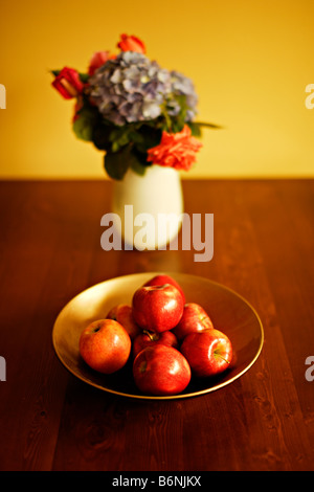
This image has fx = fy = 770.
1. Tell me the distance between the camera and the pile of apples.
about 1.05 m
2. Tell me the distance between the camera and the flower bouquet.
about 1.22 m
3. Tell me the distance between the camera and the white ceramic vase.
about 1.34 m
